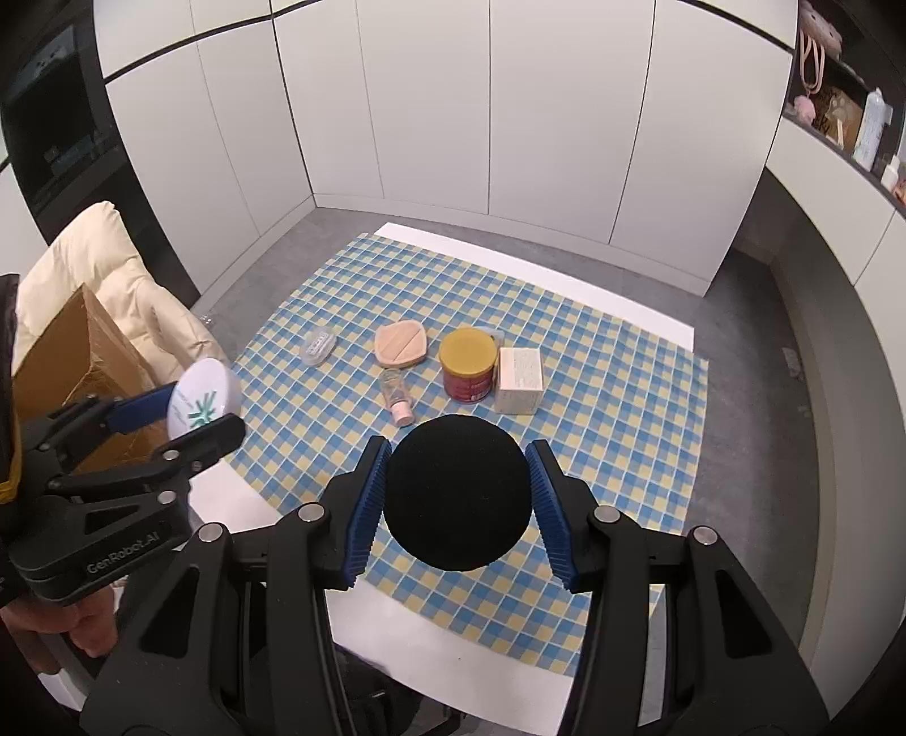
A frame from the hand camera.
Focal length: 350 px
Q: distance from the worktop at (x=526, y=286) to the wooden dish at (x=400, y=344)? I need it in metres.
A: 0.199 m.
Q: distance from the red can at (x=468, y=365) to the cream box at (x=518, y=381)? I need it in metres.
A: 0.050 m.
Q: distance from the checked cloth at (x=612, y=429) to the round black disc at (x=458, y=492)? I need it in metres.
A: 0.292 m.
